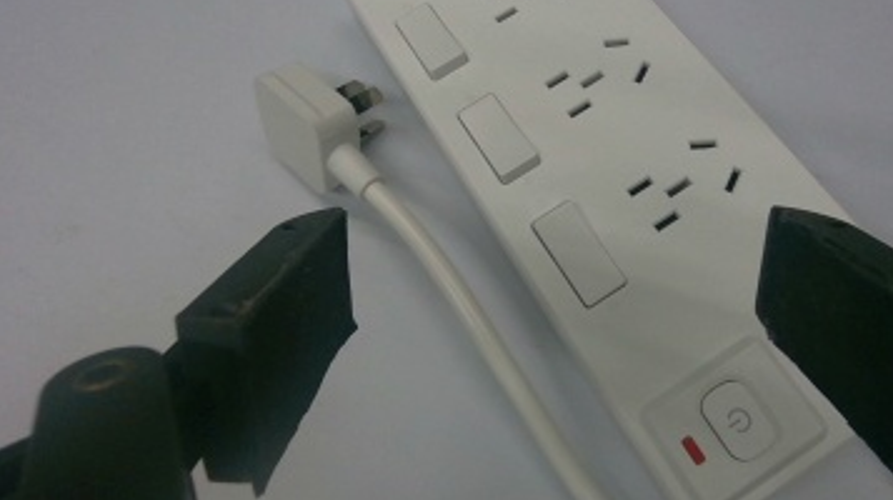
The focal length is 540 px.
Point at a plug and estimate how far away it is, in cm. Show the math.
Pixel: (308, 111)
Opposite edges: (262, 75), (357, 148)
Size in pixels = √((357 − 262)² + (148 − 75)²) = 120 px
Actual size ≈ 3.8 cm
Depth = focal length × actual size ÷ size in pixels = 540 × 3.8 ÷ 120 = 17.1 cm
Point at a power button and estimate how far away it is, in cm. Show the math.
Pixel: (736, 413)
Opposite edges: (716, 436), (758, 405)
Size in pixels = √((758 − 716)² + (436 − 405)²) = 52 px
Actual size ≈ 1.3 cm
Depth = focal length × actual size ÷ size in pixels = 540 × 1.3 ÷ 52 = 13.5 cm
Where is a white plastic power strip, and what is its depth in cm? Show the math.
Pixel: (629, 173)
Opposite edges: (513, 261), (747, 107)
Size in pixels = √((747 − 513)² + (261 − 107)²) = 280 px
Actual size ≈ 8.5 cm
Depth = focal length × actual size ÷ size in pixels = 540 × 8.5 ÷ 280 = 16.4 cm
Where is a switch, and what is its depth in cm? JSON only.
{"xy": [436, 48], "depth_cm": 18.1}
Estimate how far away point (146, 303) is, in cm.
19.1
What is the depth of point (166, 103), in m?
0.219
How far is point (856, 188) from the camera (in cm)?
17.7
